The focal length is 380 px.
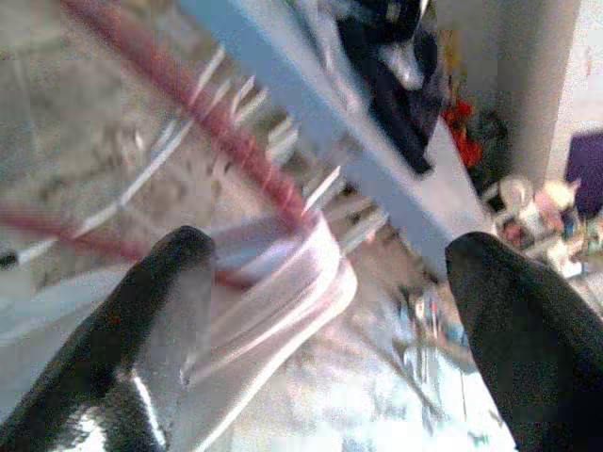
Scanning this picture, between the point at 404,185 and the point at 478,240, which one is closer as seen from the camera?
the point at 478,240

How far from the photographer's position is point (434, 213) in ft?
1.47

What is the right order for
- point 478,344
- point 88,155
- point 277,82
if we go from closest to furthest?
point 478,344, point 277,82, point 88,155

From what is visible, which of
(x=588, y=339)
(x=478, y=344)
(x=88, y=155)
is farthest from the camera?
(x=88, y=155)

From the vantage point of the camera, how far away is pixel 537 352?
66 mm

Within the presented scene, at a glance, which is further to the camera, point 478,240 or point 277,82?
point 277,82

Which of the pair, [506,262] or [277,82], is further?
[277,82]

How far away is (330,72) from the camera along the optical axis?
0.42 meters

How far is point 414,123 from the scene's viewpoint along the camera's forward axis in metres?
0.49

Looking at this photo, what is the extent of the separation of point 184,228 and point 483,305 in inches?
2.95

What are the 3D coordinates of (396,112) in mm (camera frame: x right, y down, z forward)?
(117, -134, 472)

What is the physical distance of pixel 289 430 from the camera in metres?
1.04

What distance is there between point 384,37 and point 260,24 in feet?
0.66

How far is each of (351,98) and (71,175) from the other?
848 millimetres

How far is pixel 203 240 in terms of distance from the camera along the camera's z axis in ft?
0.32

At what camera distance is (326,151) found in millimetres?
424

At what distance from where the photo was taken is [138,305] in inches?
2.54

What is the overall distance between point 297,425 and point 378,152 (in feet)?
3.01

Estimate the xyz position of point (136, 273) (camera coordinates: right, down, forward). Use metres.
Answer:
(-0.032, 0.010, 0.074)

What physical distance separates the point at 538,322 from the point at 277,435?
3.568 feet

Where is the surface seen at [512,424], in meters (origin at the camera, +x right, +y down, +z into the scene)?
(0.040, 0.039, 0.073)

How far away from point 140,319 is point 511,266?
7.0 cm

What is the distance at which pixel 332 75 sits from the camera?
0.42 metres
